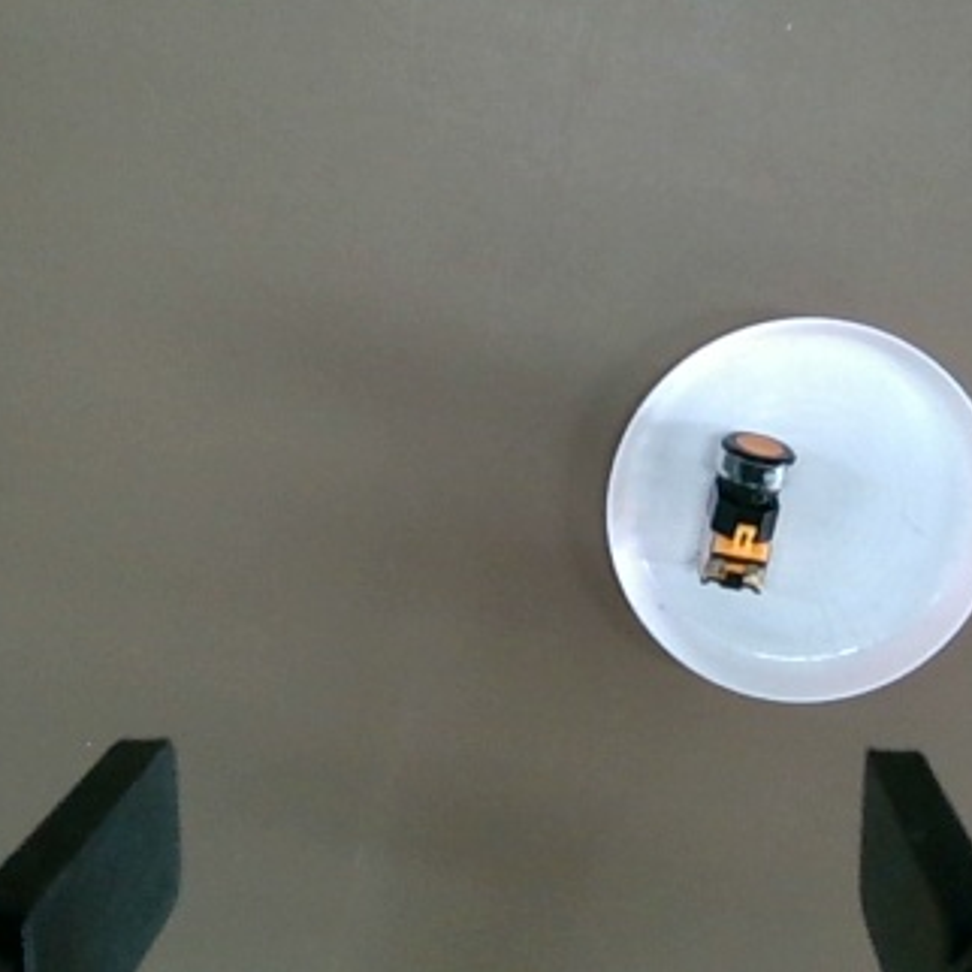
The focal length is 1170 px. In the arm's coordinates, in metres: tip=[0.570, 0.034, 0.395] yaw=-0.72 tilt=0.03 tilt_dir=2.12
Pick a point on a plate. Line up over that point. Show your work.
Plate: at (892, 496)
Going straight down, the gripper lands at: (601, 387)
Error right in the image ≈ 0.138 m
Error up in the image ≈ -0.053 m
Image right, in the arm's axes = (cos(yaw), sin(yaw)) = (cos(-0.72), sin(-0.72)) = (0.752, -0.659)
Image up, in the arm's axes = (-sin(yaw), cos(yaw)) = (0.659, 0.752)
Move = error right * image right + error up * image up = 0.138 * (0.752, -0.659) + (-0.053) * (0.659, 0.752) = (0.069, -0.131) m
New position = tip + move = (0.570, 0.034) + (0.069, -0.131) = (0.639, -0.097) m
Length of the move = sqrt(0.069^2 + (-0.131)^2) = 0.148 m
Lined up before the move (within 0.02 m)? 0.148 >= 0.02, so no
